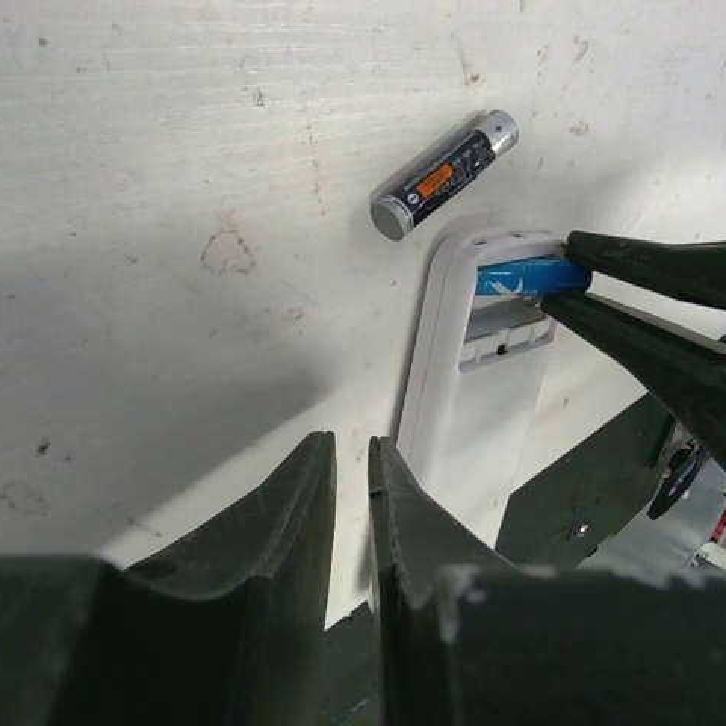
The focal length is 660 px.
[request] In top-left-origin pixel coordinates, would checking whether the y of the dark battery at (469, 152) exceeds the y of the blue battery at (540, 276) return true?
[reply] no
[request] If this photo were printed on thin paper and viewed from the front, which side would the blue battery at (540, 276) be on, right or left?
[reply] right
